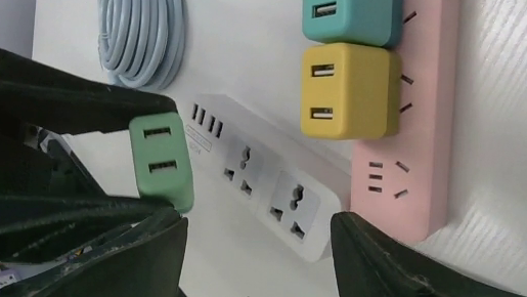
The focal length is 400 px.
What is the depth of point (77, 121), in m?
0.201
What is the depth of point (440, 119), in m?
0.186
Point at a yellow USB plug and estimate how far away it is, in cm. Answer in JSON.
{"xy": [350, 80], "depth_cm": 16.2}
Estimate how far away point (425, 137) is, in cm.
18.5
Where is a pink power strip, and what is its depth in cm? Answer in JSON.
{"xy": [400, 172], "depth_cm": 19.5}
